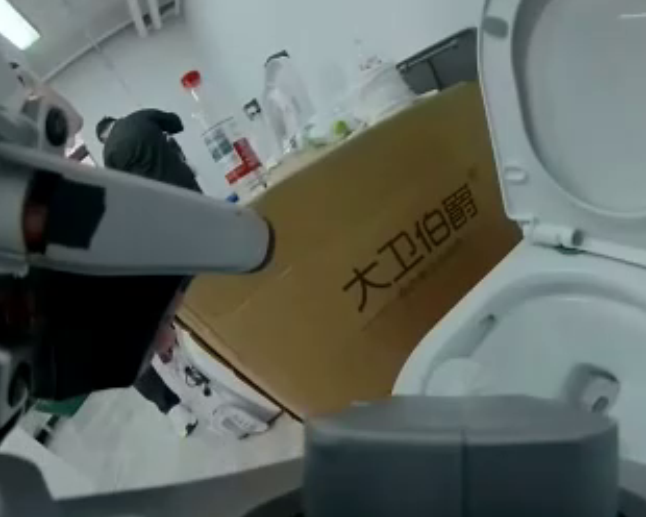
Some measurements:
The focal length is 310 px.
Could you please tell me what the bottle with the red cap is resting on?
On top of the cardboard box
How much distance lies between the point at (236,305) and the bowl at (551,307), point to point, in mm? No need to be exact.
486
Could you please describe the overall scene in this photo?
The tilted view shows a white toilet with its lid raised on the right, beside a large brown cardboard box with Chinese characters printed on it. Bottles and other items sit on top of the box, and a person in dark clothing is in the background. Grey and white robotic parts are visible in the foreground and on the left.
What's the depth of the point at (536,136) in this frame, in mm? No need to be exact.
320
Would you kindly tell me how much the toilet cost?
I'm sorry, but I can't tell the toilet's price from the photo.
